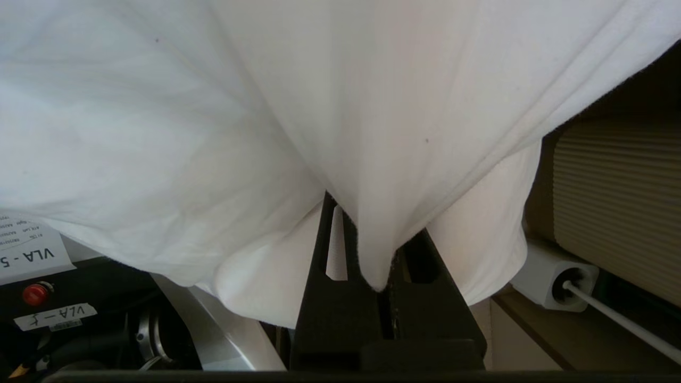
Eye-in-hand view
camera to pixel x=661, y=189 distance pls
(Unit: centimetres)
51.0 cm

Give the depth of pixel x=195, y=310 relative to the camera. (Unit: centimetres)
48.4 cm

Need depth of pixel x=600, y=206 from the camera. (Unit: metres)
0.629 m

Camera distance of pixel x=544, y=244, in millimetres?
807 mm

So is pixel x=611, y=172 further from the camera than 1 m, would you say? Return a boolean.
false

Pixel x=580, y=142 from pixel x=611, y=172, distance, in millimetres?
85 mm

